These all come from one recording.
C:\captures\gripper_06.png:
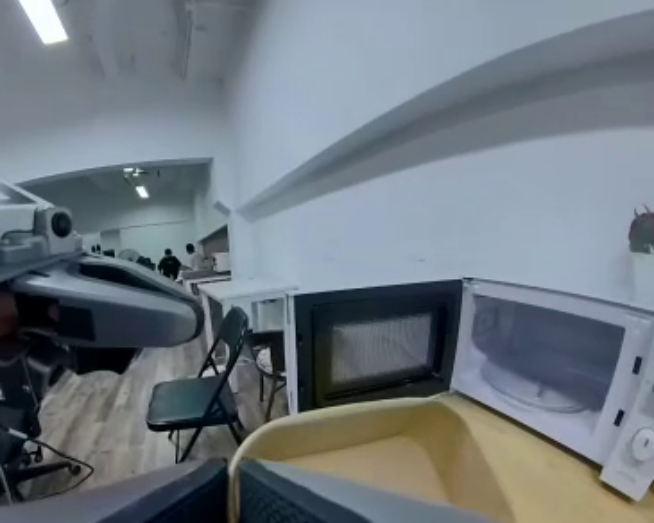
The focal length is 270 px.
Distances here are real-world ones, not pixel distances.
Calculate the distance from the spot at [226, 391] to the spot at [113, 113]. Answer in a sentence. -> Measured point to point, the spot at [226, 391] and the spot at [113, 113] are 3.32 meters apart.
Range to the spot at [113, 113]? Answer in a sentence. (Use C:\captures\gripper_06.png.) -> Looking through the camera, the spot at [113, 113] is about 2.40 meters away.
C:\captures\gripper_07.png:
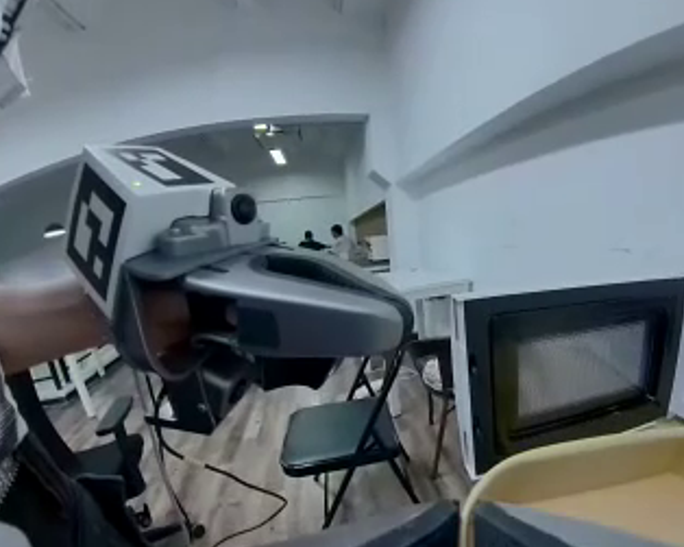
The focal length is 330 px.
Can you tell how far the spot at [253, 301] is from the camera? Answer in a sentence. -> Seen from the camera, the spot at [253, 301] lies at a depth of 0.15 meters.
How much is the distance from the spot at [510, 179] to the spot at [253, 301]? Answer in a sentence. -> The segment joining the spot at [510, 179] and the spot at [253, 301] has a length of 1.54 meters.
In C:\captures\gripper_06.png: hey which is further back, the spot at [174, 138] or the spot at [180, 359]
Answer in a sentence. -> Measured from the camera, the farther of the spot at [174, 138] and the spot at [180, 359] is the spot at [174, 138].
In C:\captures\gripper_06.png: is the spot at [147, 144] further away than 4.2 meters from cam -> no
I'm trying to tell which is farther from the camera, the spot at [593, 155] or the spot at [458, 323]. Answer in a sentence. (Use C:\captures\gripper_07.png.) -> Out of the spot at [593, 155] and the spot at [458, 323], the one further from the camera is the spot at [593, 155].
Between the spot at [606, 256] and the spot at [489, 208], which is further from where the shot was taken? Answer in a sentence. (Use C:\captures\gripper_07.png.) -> Checking the spot at [489, 208] against the spot at [606, 256], the farther from the camera turns out to be the spot at [489, 208].
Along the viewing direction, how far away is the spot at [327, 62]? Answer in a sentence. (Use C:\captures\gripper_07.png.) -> The distance from the camera to the spot at [327, 62] comes out to 3.02 meters.
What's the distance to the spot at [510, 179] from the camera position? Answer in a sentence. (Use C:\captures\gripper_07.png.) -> From the lens, the spot at [510, 179] is about 1.39 meters away.
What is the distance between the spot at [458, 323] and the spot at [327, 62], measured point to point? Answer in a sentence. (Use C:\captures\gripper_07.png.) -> Between the spot at [458, 323] and the spot at [327, 62], the distance is 3.37 meters.
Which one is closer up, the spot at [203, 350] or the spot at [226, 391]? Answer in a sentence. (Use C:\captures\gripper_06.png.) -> Of the spot at [203, 350] and the spot at [226, 391], the shallower in depth is the spot at [226, 391].
